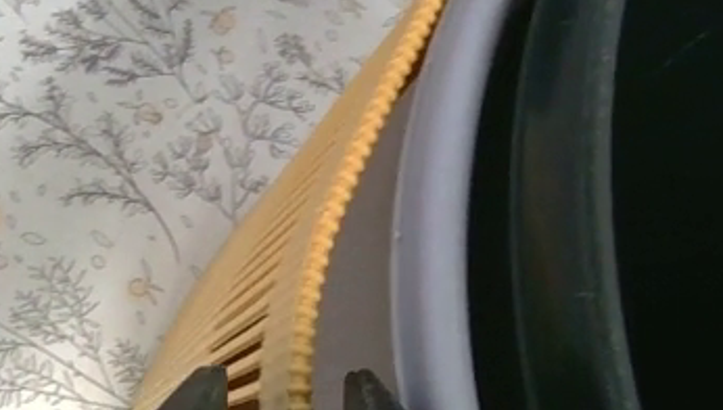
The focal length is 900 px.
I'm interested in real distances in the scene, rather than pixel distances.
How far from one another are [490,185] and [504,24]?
0.030 m

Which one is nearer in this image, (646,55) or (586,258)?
(586,258)

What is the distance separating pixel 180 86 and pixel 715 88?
265mm

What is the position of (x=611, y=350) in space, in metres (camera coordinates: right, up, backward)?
(0.032, -0.019, -0.119)

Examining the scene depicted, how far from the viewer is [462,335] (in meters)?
0.134

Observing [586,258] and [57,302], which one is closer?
[586,258]

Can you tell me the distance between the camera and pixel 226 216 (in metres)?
0.452

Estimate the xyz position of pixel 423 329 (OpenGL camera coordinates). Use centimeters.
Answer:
(0.9, -1.9, -13.4)

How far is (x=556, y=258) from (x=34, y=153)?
34.9 centimetres

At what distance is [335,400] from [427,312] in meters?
0.028

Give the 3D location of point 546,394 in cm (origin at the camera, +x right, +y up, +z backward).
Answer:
(2.5, -2.6, -12.4)

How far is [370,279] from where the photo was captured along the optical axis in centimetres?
15.4

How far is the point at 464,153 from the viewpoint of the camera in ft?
0.473

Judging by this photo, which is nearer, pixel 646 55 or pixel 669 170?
pixel 646 55

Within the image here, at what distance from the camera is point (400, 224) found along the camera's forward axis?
0.468ft

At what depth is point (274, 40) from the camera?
49.1cm

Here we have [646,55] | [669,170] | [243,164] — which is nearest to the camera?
[646,55]

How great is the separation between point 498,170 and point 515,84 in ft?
0.052

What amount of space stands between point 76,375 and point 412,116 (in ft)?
0.993

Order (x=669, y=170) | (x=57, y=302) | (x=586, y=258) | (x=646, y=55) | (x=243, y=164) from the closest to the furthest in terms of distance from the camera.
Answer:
1. (x=586, y=258)
2. (x=646, y=55)
3. (x=669, y=170)
4. (x=57, y=302)
5. (x=243, y=164)

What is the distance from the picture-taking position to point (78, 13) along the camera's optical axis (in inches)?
17.70

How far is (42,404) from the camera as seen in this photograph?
15.45 inches

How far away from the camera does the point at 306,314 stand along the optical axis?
145 millimetres
